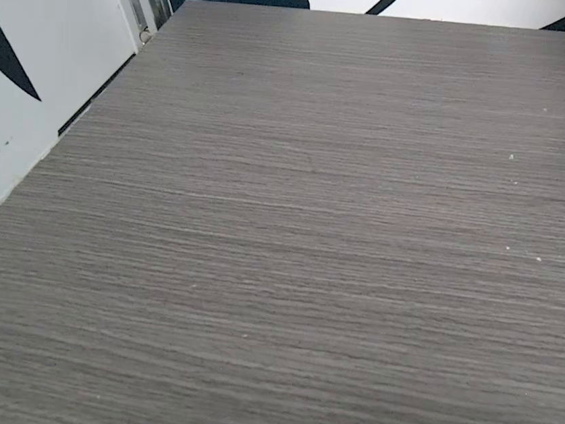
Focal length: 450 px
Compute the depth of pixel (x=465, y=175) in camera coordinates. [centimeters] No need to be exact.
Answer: 25
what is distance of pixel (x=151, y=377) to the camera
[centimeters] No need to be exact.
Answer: 18
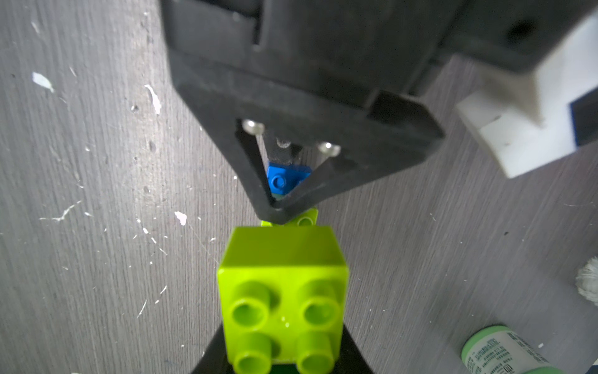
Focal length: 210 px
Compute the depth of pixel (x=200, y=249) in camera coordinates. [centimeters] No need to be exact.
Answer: 16
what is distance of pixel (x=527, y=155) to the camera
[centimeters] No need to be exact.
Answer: 8
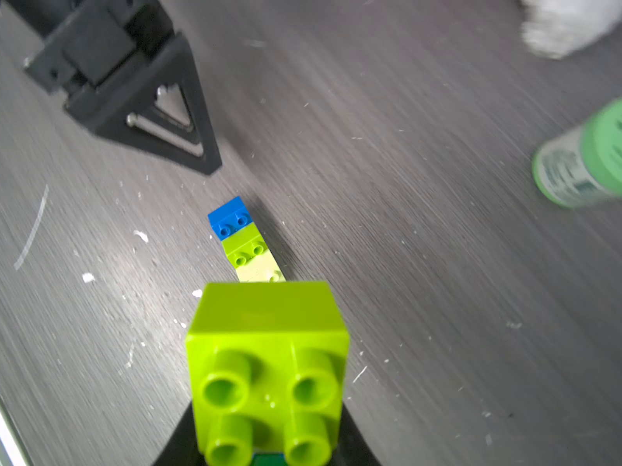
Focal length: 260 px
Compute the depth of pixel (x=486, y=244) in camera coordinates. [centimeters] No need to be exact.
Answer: 25
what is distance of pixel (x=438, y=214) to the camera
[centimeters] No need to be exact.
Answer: 25
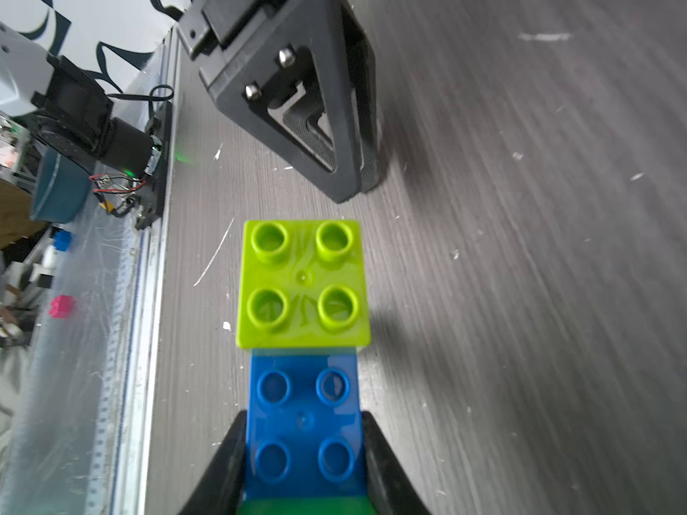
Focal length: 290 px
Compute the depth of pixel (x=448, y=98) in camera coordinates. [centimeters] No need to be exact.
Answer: 18
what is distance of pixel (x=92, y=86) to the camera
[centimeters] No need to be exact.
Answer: 31
